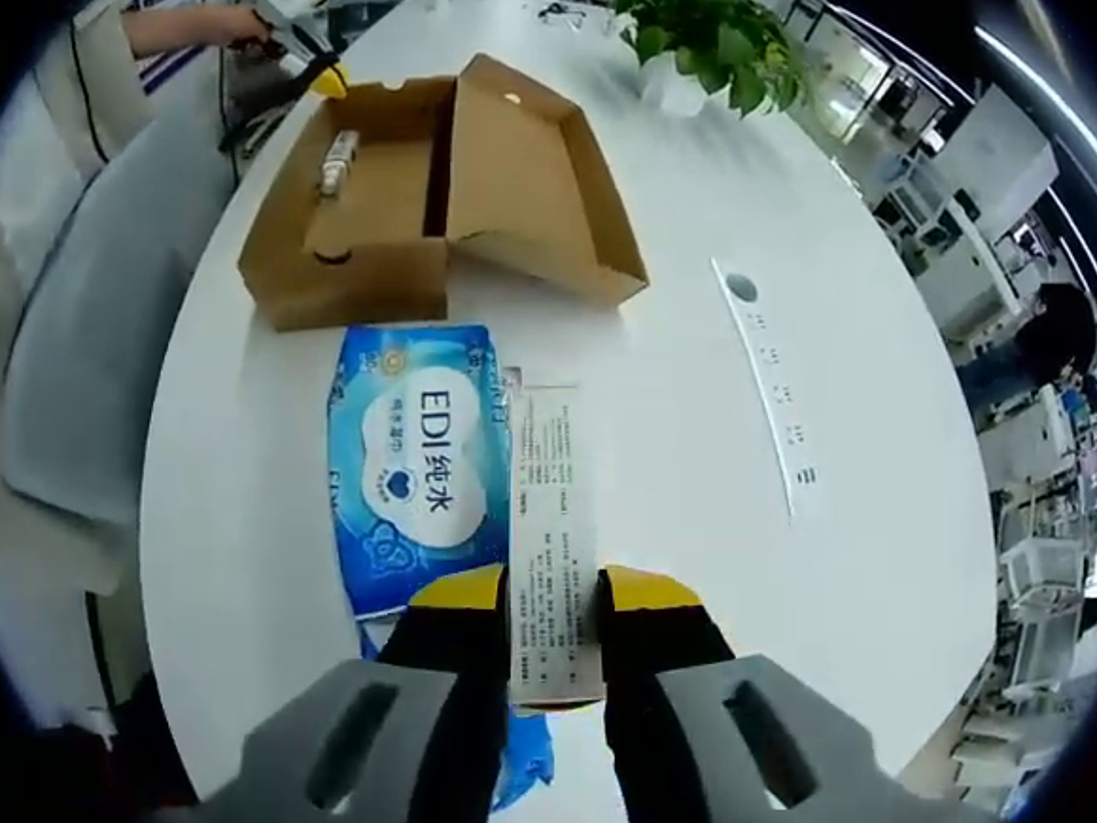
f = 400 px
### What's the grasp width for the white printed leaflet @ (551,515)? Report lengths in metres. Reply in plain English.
The white printed leaflet @ (551,515) measures 0.025 m across.

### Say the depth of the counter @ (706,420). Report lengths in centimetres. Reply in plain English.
Relative to the camera, the counter @ (706,420) sits at a depth of 31.7 cm.

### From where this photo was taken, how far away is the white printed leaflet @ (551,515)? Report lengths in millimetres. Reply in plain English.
In this image, the depth of the white printed leaflet @ (551,515) is roughly 115 mm.

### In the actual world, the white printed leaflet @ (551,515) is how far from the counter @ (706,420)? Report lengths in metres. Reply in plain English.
distance from the white printed leaflet @ (551,515) to the counter @ (706,420) is roughly 0.239 m

